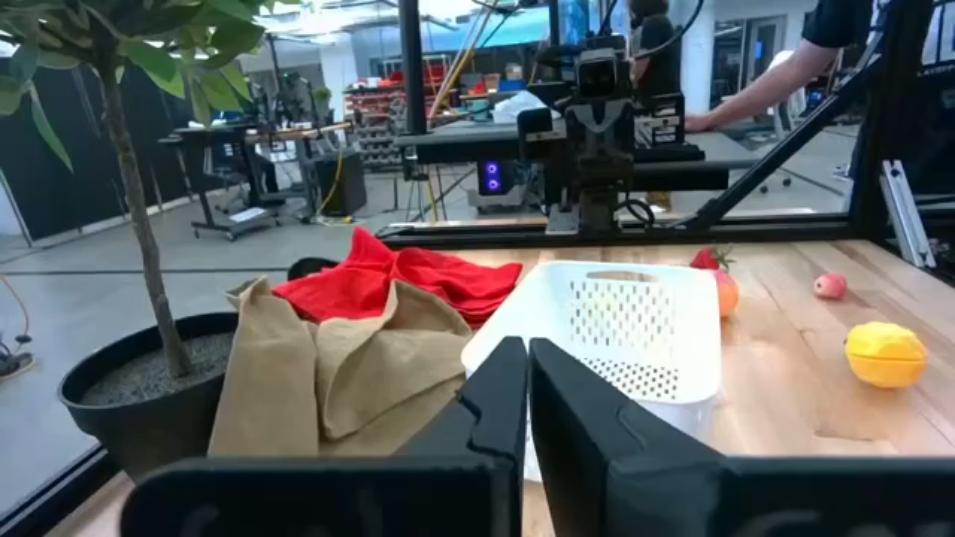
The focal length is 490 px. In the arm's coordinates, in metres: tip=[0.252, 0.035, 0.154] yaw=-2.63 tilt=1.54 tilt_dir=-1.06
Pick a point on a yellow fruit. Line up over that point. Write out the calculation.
Yellow fruit: at (887, 355)
Spot straight below the gripper: below the image
Gap right in the image ≈ 0.271 m
Gap up in the image ≈ 0.205 m
Image right, in the arm's axes = (cos(yaw), sin(yaw)) = (cos(-2.63), sin(-2.63)) = (-0.872, -0.490)
Image up, in the arm's axes = (-sin(yaw), cos(yaw)) = (0.490, -0.872)
Move = gap right * image right + gap up * image up = 0.271 * (-0.872, -0.490) + 0.205 * (0.490, -0.872) = (-0.136, -0.312) m
Target = tip + move = (0.252, 0.035) + (-0.136, -0.312) = (0.116, -0.277) m
Distance to move = sqrt((-0.136)^2 + (-0.312)^2) = 0.340 m
Lined up to begin with (within 0.02 m)? 0.340 >= 0.02, so no
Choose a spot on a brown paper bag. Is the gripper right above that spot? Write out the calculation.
Brown paper bag: at (336, 370)
Spot straight below the gripper: below the image
Gap right in the image ≈ -0.119 m
Gap up in the image ≈ 0.180 m
Image right, in the arm's axes = (cos(yaw), sin(yaw)) = (cos(-2.63), sin(-2.63)) = (-0.872, -0.490)
Image up, in the arm's axes = (-sin(yaw), cos(yaw)) = (0.490, -0.872)
Move = gap right * image right + gap up * image up = -0.119 * (-0.872, -0.490) + 0.180 * (0.490, -0.872) = (0.192, -0.099) m
Target = tip + move = (0.252, 0.035) + (0.192, -0.099) = (0.444, -0.064) m
Distance to move = sqrt(0.192^2 + (-0.099)^2) = 0.216 m
Lined up (within 0.02 m)? 0.216 >= 0.02, so no
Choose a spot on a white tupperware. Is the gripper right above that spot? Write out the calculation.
White tupperware: at (634, 336)
Spot straight below the gripper: below the image
Gap right in the image ≈ 0.104 m
Gap up in the image ≈ 0.261 m
Image right, in the arm's axes = (cos(yaw), sin(yaw)) = (cos(-2.63), sin(-2.63)) = (-0.872, -0.490)
Image up, in the arm's axes = (-sin(yaw), cos(yaw)) = (0.490, -0.872)
Move = gap right * image right + gap up * image up = 0.104 * (-0.872, -0.490) + 0.261 * (0.490, -0.872) = (0.037, -0.279) m
Target = tip + move = (0.252, 0.035) + (0.037, -0.279) = (0.289, -0.244) m
Distance to move = sqrt(0.037^2 + (-0.279)^2) = 0.281 m
Lined up (within 0.02 m)? 0.281 >= 0.02, so no
